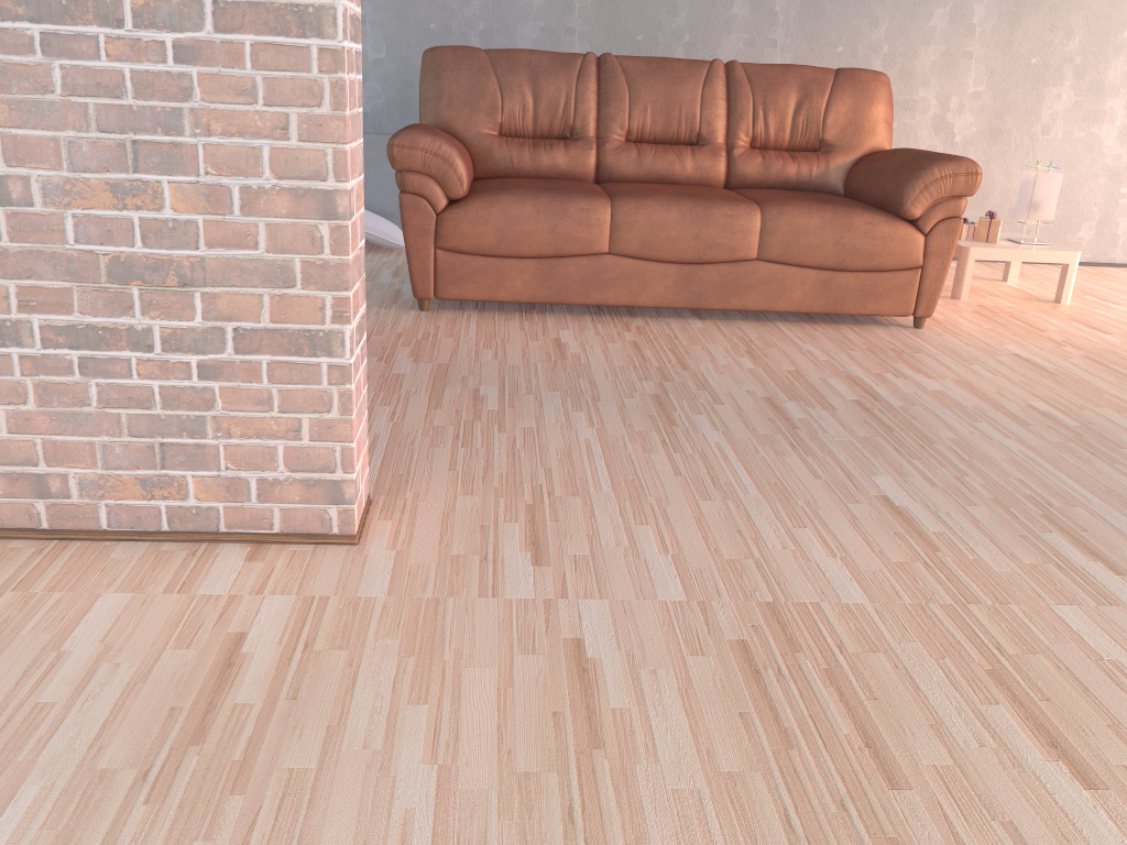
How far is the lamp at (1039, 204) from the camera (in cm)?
451.4
